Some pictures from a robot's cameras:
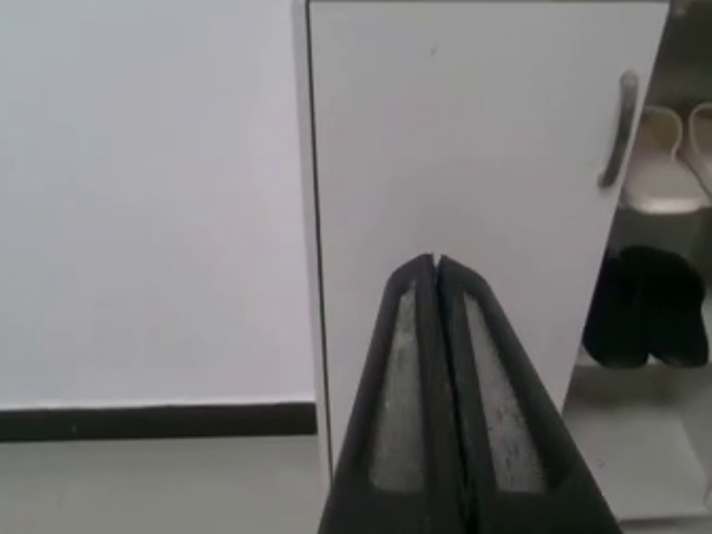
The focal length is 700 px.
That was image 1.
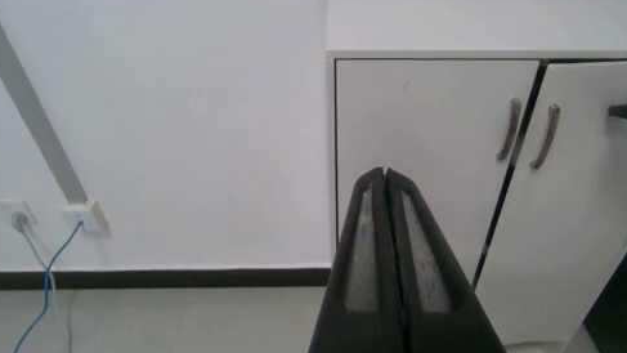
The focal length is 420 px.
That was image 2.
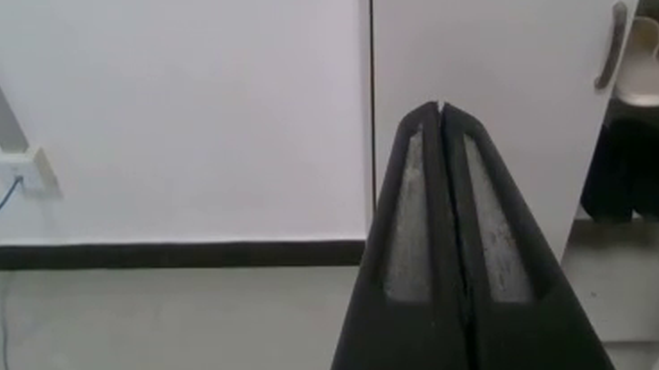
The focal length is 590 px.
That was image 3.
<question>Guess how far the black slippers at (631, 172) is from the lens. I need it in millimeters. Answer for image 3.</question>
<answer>826 mm</answer>
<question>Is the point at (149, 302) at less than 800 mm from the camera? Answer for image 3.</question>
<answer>no</answer>
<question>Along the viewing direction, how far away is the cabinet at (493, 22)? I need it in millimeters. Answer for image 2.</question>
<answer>562 mm</answer>
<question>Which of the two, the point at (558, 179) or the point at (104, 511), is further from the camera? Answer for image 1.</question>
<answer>the point at (104, 511)</answer>
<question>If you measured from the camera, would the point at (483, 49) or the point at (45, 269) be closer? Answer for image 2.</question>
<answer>the point at (483, 49)</answer>
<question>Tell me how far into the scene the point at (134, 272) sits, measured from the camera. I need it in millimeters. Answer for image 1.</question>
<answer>943 mm</answer>
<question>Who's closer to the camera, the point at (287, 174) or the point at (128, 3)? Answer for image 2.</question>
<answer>the point at (128, 3)</answer>
